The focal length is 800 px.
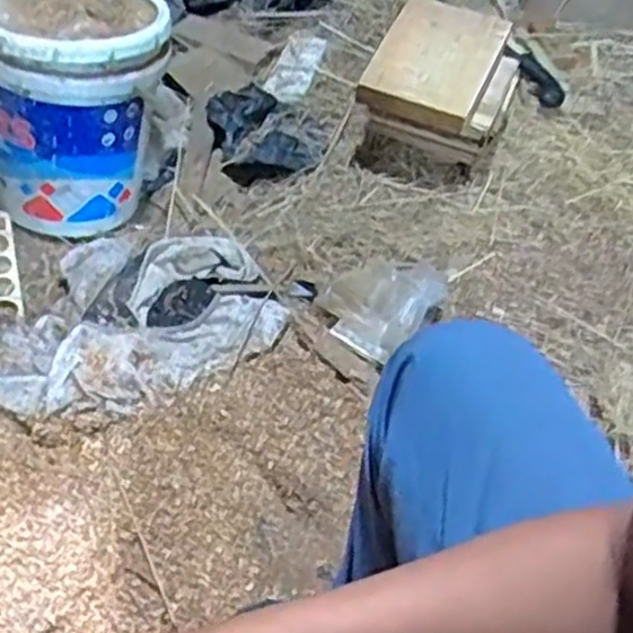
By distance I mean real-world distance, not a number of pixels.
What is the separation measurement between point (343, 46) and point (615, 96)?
22.23 inches

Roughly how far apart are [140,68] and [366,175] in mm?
508

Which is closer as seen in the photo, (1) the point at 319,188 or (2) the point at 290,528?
(2) the point at 290,528

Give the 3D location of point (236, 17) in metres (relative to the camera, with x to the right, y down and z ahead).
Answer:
(-0.183, -0.673, 1.787)

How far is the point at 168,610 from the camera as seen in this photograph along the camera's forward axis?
89.5 cm

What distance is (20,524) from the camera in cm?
90.8

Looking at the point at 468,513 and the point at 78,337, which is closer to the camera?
the point at 468,513

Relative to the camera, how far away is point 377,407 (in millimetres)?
613

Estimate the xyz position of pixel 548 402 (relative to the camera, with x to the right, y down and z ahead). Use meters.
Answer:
(0.164, 0.061, 0.587)

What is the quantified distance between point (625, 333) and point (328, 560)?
61.2 cm

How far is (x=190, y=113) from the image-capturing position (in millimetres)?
1511

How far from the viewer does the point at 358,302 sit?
119.3cm

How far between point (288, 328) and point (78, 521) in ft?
1.424

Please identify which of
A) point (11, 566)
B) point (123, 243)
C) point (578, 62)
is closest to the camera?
point (11, 566)

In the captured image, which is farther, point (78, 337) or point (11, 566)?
point (78, 337)

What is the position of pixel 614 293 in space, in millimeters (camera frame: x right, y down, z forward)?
(484, -37, 1364)

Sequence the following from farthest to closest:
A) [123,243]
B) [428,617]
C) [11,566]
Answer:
[123,243]
[11,566]
[428,617]

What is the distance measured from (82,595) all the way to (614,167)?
120.0cm

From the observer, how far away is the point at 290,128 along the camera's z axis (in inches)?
59.67

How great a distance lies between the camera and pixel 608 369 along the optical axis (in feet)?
4.054

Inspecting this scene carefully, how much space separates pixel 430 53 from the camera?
4.511 ft

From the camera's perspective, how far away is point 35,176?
1204 millimetres

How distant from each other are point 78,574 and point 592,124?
1302 millimetres
